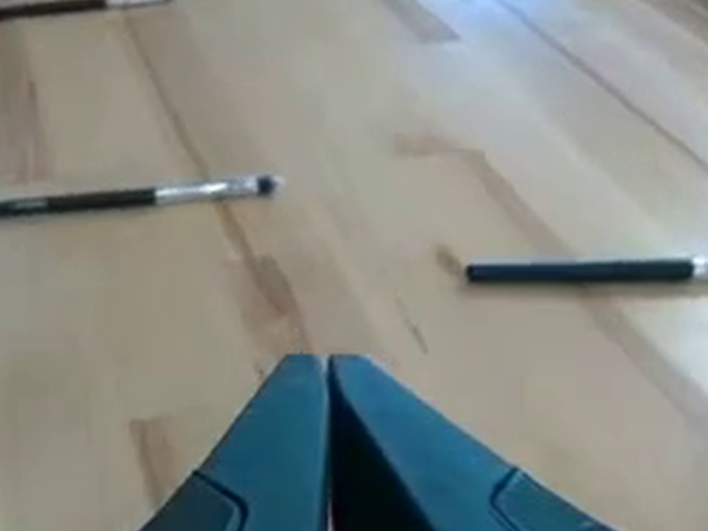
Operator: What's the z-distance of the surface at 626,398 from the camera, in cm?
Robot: 30.4 cm.
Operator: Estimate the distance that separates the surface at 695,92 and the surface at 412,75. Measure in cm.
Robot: 13.9 cm.
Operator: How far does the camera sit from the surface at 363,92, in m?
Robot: 0.439 m.
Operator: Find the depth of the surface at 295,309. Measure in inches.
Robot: 12.4 in.
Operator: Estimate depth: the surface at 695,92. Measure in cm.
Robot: 47.4 cm.
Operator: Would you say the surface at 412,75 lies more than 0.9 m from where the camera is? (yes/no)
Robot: No.
